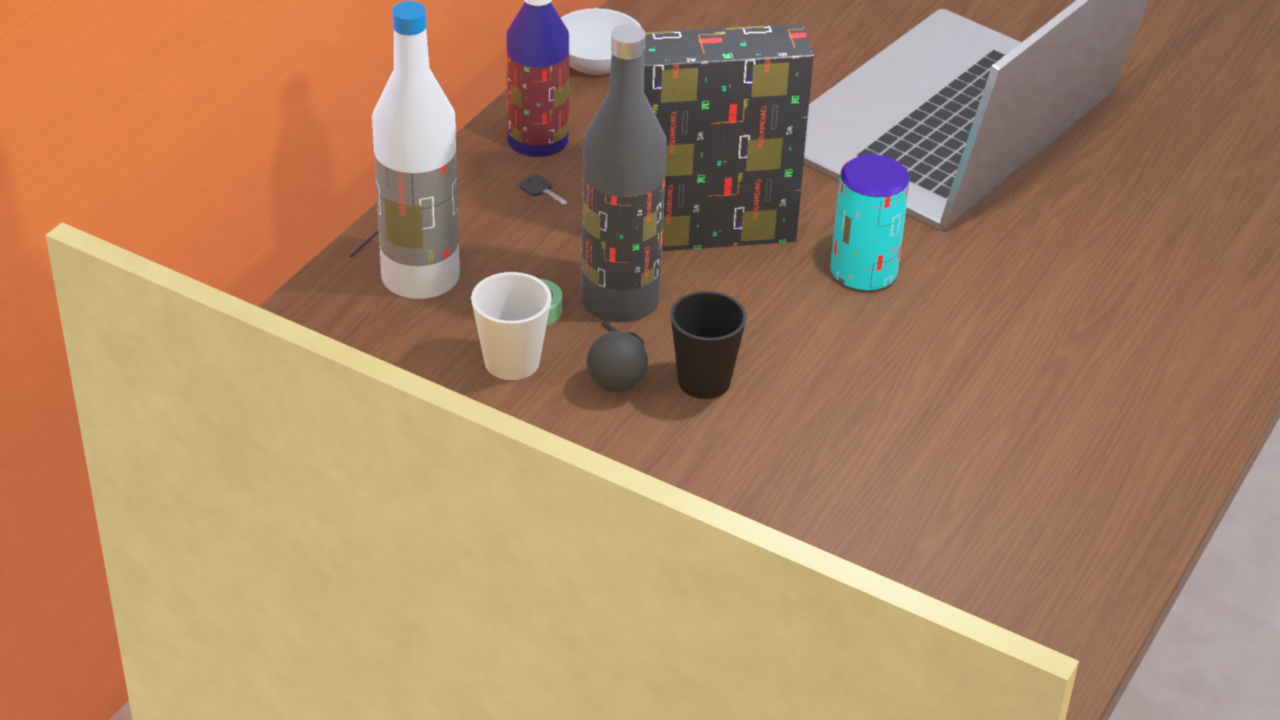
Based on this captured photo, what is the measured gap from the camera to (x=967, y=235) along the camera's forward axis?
7.573ft

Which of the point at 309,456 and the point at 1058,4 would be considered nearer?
the point at 309,456

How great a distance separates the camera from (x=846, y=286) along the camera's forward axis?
224.2 cm

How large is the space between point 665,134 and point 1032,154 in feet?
1.46

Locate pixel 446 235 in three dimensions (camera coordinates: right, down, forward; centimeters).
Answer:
(-18.3, -11.8, 217.5)

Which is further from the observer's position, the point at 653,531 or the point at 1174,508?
the point at 1174,508

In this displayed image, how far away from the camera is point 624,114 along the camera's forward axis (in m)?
2.05

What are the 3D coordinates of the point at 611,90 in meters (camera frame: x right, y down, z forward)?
(-0.025, -0.241, 2.051)

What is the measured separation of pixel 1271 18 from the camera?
262.9cm

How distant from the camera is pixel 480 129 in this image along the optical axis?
7.943ft

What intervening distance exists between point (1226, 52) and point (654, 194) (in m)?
0.82

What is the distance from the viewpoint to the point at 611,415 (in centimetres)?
209.2

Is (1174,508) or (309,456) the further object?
(1174,508)

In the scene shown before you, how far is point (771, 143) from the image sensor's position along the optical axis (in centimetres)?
220.6

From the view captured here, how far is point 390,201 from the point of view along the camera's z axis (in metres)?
2.14

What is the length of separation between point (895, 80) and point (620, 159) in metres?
0.53

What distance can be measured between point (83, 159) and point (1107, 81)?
42.63 inches
